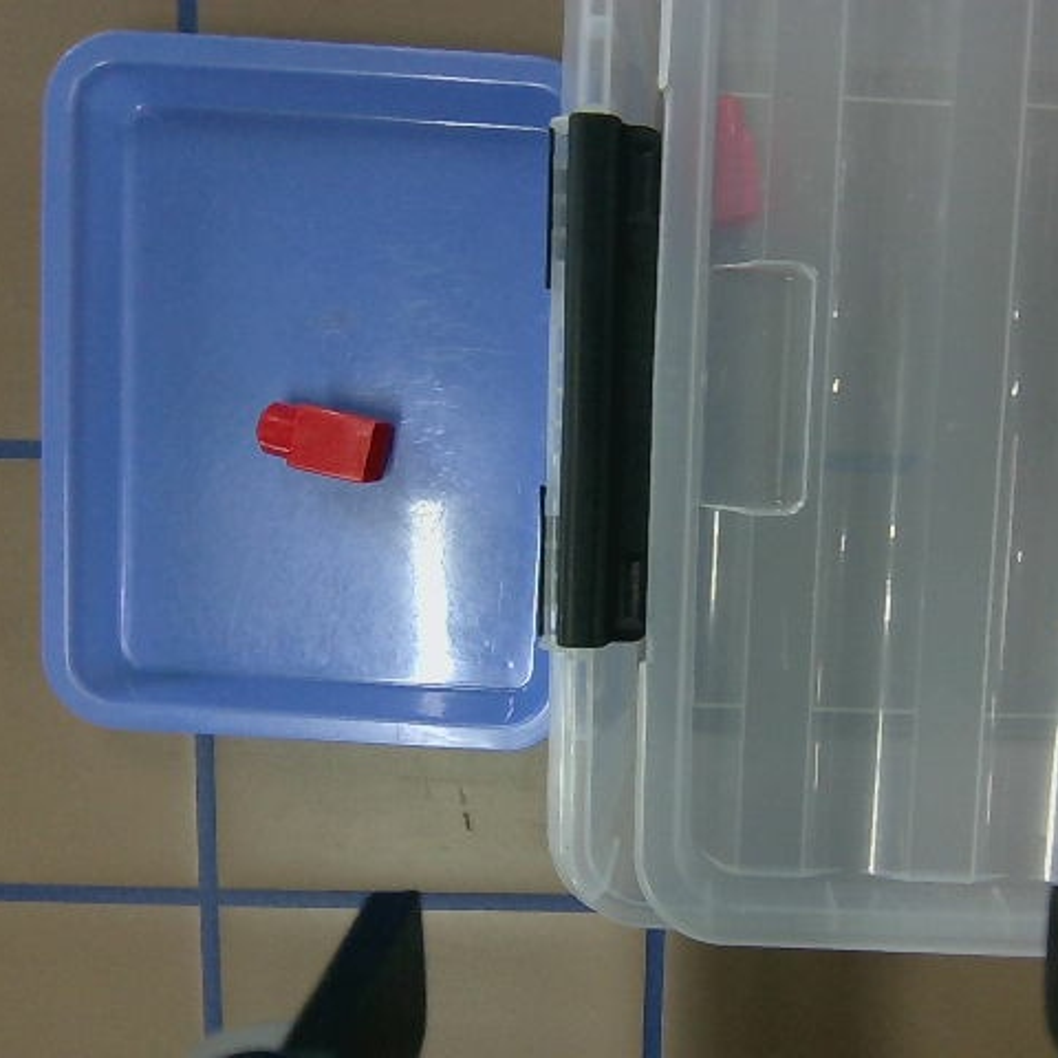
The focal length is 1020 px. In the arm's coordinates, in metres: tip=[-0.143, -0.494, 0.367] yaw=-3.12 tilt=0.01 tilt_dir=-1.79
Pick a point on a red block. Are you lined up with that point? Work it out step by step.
Red block: at (327, 441)
Going straight down, the gripper lands at: (686, 573)
Gap right in the picture ≈ -0.174 m
Gap up in the picture ≈ 0.069 m
Picture right, in the arm's axes = (cos(yaw), sin(yaw)) = (cos(-3.12), sin(-3.12)) = (-1.000, -0.022)
Picture up, in the arm's axes = (-sin(yaw), cos(yaw)) = (0.022, -1.000)
Move = gap right * picture right + gap up * picture up = -0.174 * (-1.000, -0.022) + 0.069 * (0.022, -1.000) = (0.176, -0.065) m
New position = tip + move = (-0.143, -0.494) + (0.176, -0.065) = (0.033, -0.559) m
Distance to move = sqrt(0.176^2 + (-0.065)^2) = 0.188 m
Lined up (within 0.02 m)? 0.188 >= 0.02, so no
